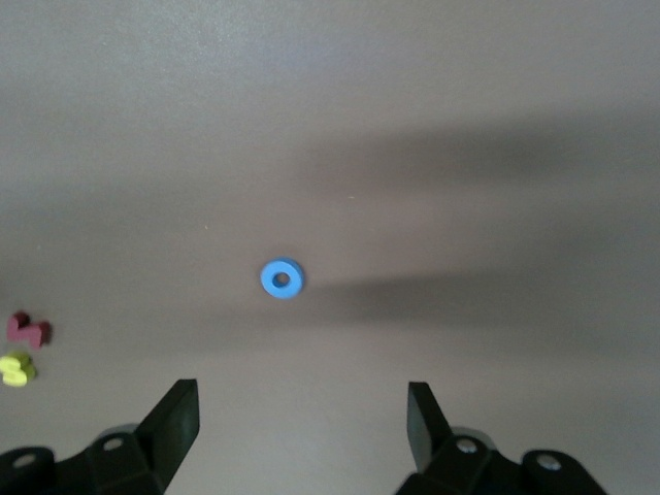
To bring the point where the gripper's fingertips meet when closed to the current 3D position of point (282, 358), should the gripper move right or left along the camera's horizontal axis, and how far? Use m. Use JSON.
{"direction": "left", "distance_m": 0.024}

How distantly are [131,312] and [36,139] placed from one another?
12.0 centimetres

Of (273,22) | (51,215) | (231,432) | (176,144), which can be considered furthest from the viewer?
(231,432)

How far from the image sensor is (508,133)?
0.680 feet

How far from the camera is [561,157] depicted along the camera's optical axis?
209 millimetres

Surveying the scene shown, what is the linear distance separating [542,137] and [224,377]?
9.93 inches

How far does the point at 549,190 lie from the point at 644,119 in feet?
0.177

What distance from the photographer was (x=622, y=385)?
0.257 meters

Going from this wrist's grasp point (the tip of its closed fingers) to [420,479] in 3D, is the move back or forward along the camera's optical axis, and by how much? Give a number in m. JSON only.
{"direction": "back", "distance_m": 0.075}

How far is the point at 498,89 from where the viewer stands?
0.200 meters

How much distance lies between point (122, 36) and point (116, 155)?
0.063m

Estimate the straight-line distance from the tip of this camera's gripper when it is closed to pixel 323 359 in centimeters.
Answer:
10.8

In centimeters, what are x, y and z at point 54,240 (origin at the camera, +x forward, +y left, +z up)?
(25.5, 18.0, 0.5)

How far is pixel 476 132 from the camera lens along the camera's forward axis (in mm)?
209

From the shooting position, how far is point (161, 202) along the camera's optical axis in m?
0.239

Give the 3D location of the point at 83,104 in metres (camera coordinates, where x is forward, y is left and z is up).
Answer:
(0.222, 0.140, 0.081)

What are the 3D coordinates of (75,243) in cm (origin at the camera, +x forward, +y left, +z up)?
(25.5, 16.5, 0.3)

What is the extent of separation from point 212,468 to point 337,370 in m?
0.145

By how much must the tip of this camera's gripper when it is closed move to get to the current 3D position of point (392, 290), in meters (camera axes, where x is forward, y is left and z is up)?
(0.083, -0.048, 0.034)

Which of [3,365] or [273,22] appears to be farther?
[3,365]

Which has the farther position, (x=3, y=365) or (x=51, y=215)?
(x=3, y=365)

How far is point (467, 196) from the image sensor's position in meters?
0.221

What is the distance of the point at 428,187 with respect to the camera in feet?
0.727

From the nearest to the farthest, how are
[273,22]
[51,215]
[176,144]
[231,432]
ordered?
[273,22] → [176,144] → [51,215] → [231,432]

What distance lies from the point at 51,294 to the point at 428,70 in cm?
27.9

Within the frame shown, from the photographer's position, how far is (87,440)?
31.9cm
